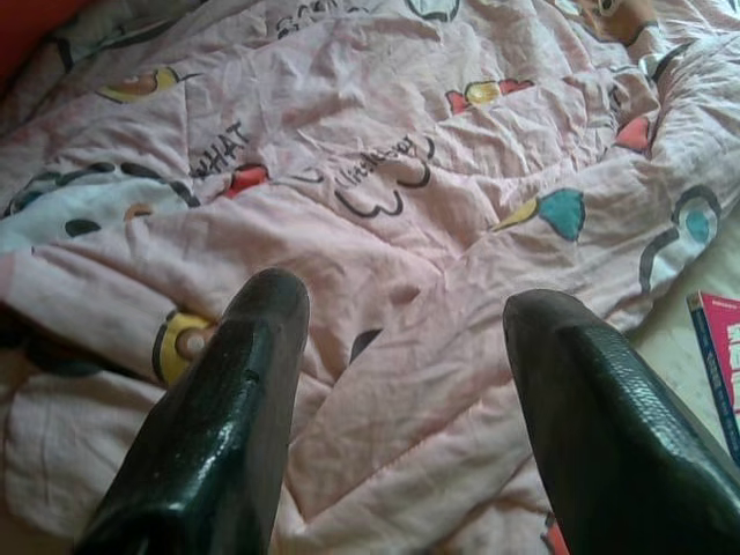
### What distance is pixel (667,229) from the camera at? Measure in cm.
About 36 centimetres

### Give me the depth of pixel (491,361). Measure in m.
About 0.28 metres

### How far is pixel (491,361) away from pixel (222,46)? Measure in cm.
About 40 centimetres

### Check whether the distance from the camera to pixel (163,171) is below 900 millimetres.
Yes

